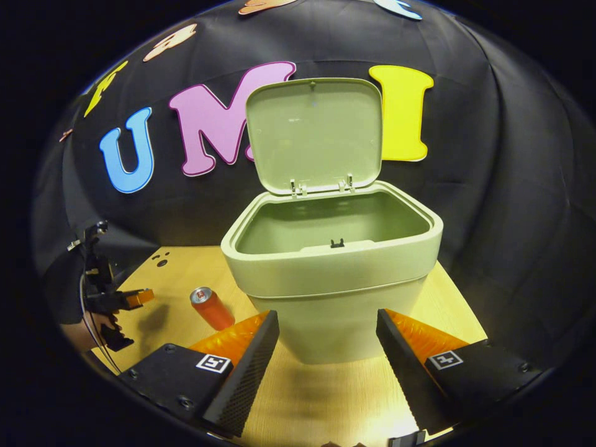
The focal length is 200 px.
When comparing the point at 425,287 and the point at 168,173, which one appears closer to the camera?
the point at 425,287

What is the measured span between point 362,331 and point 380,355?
0.15m

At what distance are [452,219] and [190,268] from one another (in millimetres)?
943

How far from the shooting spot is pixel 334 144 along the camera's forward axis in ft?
0.87

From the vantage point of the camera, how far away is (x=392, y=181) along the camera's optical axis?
1.572ft

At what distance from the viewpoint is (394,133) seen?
1.291ft

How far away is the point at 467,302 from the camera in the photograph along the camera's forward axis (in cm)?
48.0

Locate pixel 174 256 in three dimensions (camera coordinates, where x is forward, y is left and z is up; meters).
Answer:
(0.755, 0.560, -0.156)

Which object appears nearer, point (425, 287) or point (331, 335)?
point (331, 335)

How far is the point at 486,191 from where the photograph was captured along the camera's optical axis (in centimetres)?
40.5

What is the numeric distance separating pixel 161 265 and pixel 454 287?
40.34 inches

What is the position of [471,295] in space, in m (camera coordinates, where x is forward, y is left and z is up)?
(0.466, -0.617, -0.298)

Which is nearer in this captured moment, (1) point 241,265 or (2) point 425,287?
(1) point 241,265

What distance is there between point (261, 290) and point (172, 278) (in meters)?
0.65

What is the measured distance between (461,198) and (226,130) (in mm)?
710

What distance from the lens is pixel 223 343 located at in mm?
89

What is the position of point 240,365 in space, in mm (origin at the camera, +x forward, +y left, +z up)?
(69, 31, -75)

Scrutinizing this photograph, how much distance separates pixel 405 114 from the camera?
1.168 ft

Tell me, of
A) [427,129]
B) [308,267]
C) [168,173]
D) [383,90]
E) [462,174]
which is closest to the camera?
[308,267]

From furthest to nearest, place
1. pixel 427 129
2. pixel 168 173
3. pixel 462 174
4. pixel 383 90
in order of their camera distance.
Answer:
pixel 168 173 → pixel 462 174 → pixel 427 129 → pixel 383 90

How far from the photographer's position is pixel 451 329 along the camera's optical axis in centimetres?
24.9

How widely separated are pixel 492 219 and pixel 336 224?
0.53m

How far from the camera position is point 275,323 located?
133 mm
